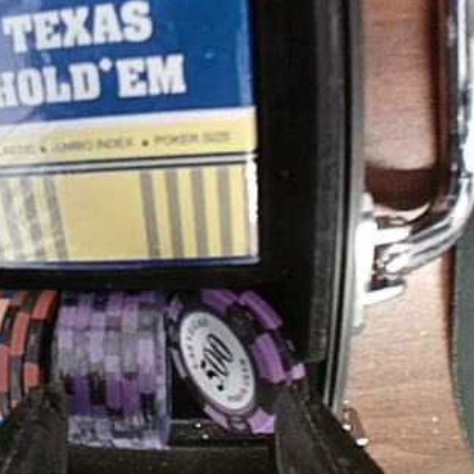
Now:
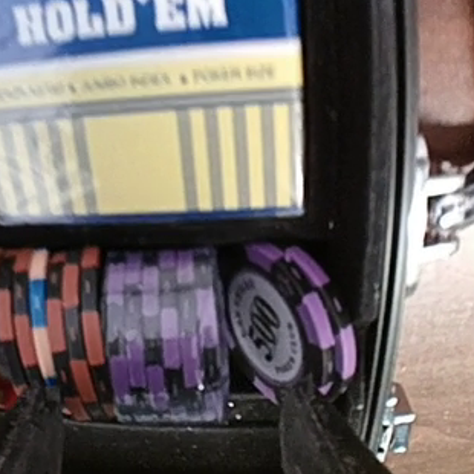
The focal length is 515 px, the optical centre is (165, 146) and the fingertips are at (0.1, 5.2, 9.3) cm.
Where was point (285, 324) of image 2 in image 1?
[237, 360]
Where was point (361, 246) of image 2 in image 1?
[308, 297]
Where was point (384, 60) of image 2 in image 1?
[330, 133]
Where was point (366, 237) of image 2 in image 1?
[312, 290]
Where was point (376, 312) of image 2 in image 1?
[325, 353]
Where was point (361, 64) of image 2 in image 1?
[309, 138]
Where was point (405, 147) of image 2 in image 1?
[351, 208]
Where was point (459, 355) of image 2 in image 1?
[414, 379]
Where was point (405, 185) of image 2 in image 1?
[350, 242]
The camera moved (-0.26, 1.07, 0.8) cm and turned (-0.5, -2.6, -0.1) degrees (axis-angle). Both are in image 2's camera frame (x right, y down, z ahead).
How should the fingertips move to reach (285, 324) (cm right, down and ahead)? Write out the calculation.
Same point in image 1: (237, 360)
Lens distortion: too large to triangulate
Depth ~ 9.5 cm
Right of the camera ~ 2.3 cm
Down from the camera ~ 3.5 cm
Offset = (right, down, depth) - fingertips = (2.3, 3.5, 9.5) - (0.1, 5.2, 9.3) = (2.2, -1.7, 0.2) cm
If I closed now, would that point be between the fingertips? maybe
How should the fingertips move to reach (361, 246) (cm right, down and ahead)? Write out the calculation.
Same point in image 1: (308, 297)
Lens distortion: large, but it has little effect on this depth
Without the rotation = (308, 297) rotated by (0.5, 2.6, 0.1) degrees = (333, 294)
Disparity in y = 294 - 246 = 48 px
Pixels from centre = 294 - 146 = 148 px
Depth = (focal length * move down - pixels from centre * move ahead) / disparity = (515 * 1.07 - 148 * 0.8) / 48 = (551.05 - 118.4) / 48 = 432.65 / 48 = 9.0 cm
Right of the camera ~ 3.7 cm
Down from the camera ~ 1.9 cm
Offset = (right, down, depth) - fingertips = (3.7, 1.9, 9.0) - (0.1, 5.2, 9.3) = (3.6, -3.3, -0.3) cm
If I closed now, would that point be between the fingertips? no
